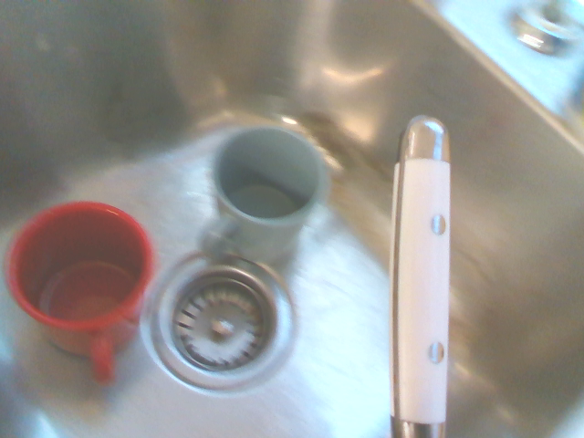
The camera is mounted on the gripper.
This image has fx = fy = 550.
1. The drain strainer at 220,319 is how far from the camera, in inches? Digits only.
18.2
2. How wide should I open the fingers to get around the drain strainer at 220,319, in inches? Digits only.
4.7
